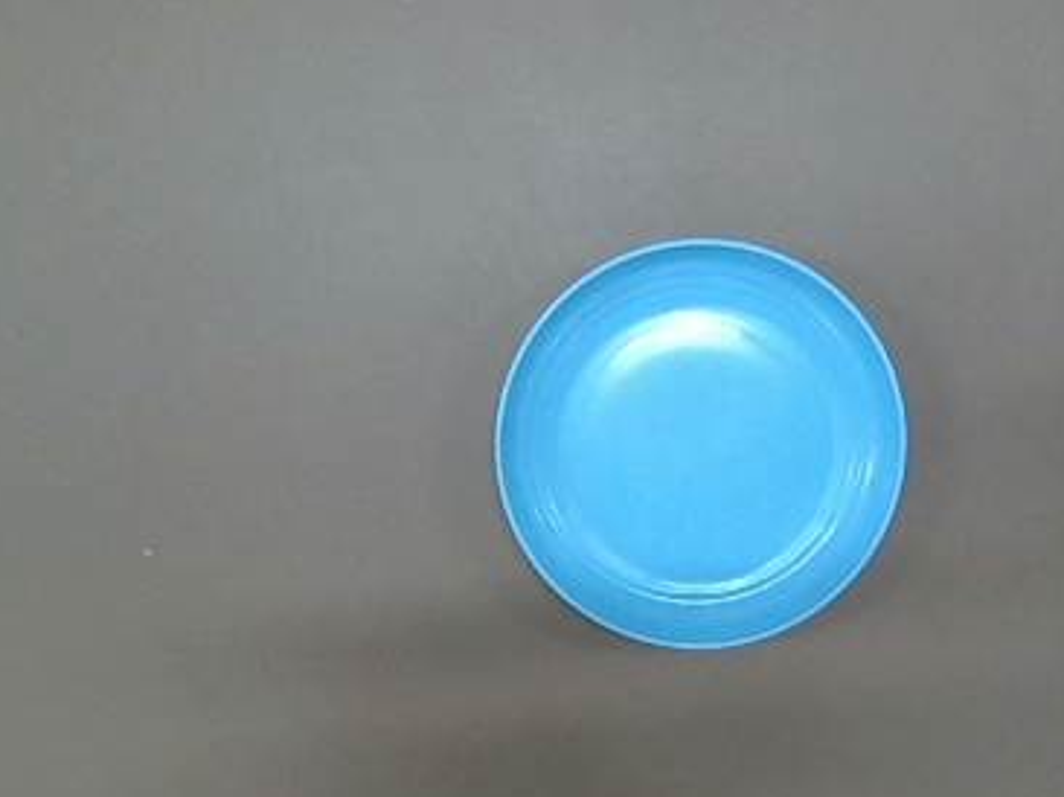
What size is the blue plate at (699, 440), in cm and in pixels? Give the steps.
True span ~ 19.8 cm
Edge pixels: (495, 443), (908, 443)
Span in the image = 908 - 495 = 413 px
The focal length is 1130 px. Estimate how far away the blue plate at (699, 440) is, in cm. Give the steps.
Distance = focal length * true span / span in the image = 1130 * 19.8 / 413 = 54.2 cm
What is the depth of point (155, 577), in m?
0.571
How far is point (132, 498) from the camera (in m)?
0.566
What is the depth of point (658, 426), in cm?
55.6
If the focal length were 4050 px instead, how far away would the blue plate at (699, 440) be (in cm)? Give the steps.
Distance = focal length * true span / span in the image = 4050 * 19.8 / 413 = 194.2 cm
